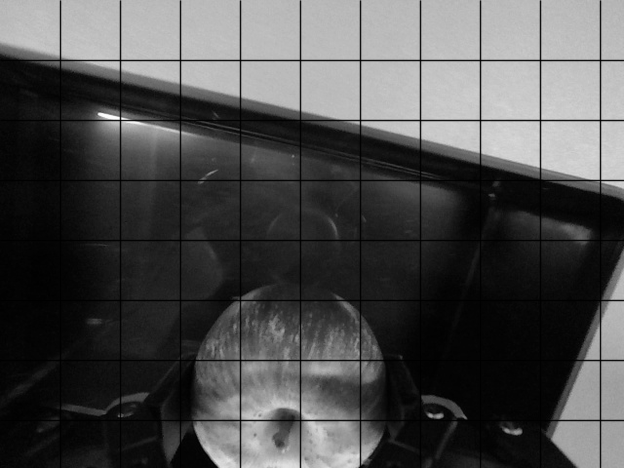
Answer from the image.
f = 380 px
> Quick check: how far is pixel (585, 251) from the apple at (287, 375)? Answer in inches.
approx. 5.9 in
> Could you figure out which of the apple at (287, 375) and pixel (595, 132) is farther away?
pixel (595, 132)
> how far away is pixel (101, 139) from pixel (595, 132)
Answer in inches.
approx. 12.1 in
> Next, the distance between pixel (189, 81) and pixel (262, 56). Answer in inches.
approx. 1.8 in
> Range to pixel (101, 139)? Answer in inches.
approx. 9.1 in
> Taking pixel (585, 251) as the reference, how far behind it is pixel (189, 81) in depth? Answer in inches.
approx. 2.1 in
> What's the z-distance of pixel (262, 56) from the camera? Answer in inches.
approx. 8.8 in
